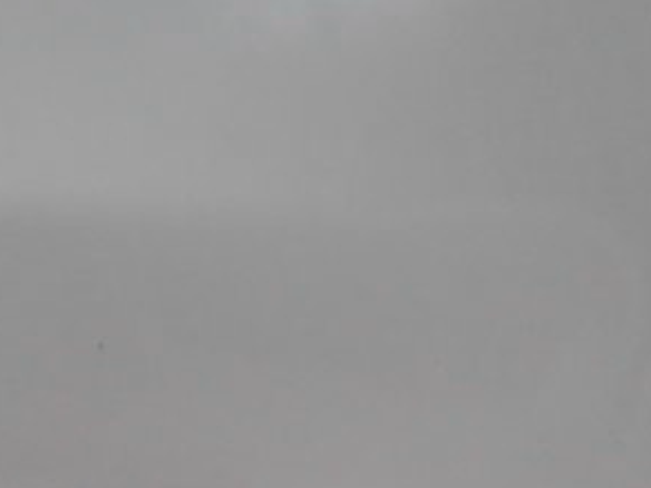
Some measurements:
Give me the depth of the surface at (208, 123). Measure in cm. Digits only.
16.6
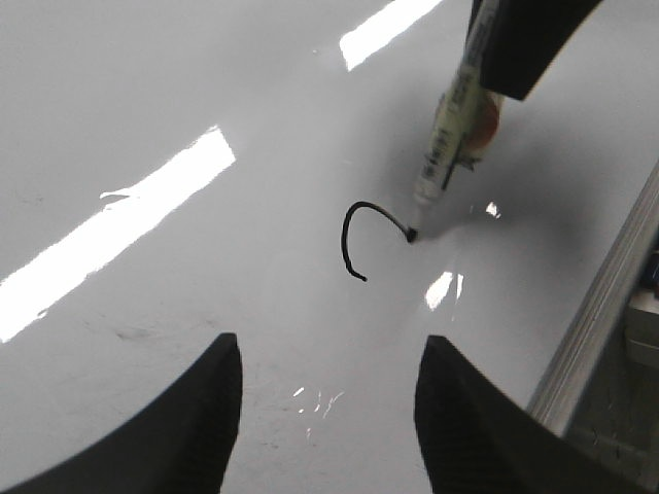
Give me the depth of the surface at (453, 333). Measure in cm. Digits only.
22.8
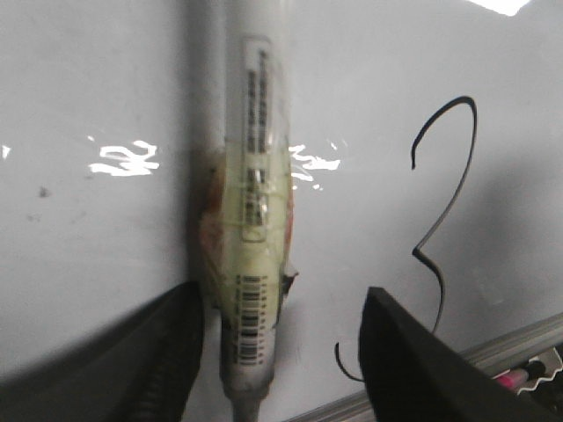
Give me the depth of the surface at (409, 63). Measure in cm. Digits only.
13.0
